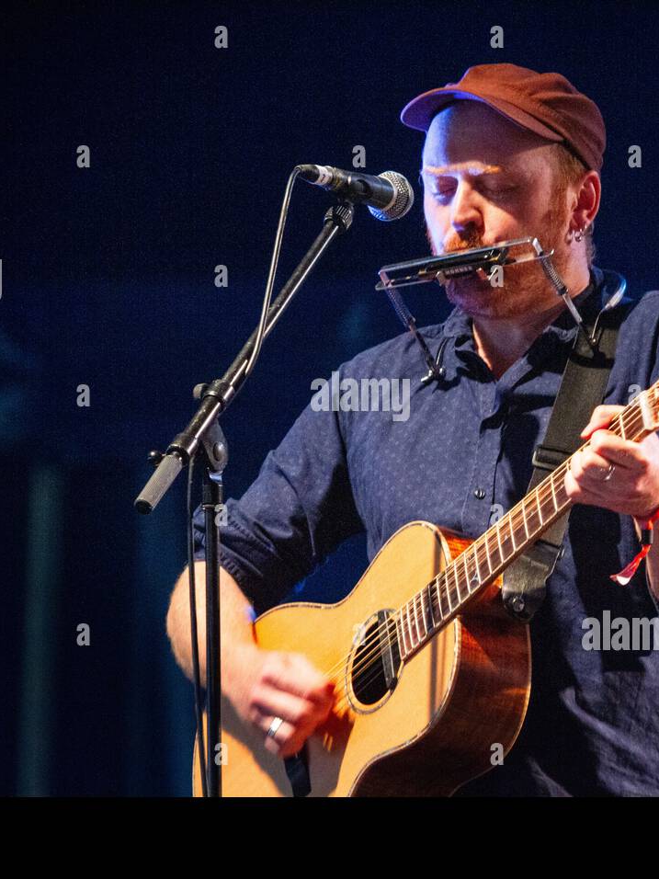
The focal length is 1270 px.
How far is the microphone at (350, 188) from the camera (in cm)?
249.8
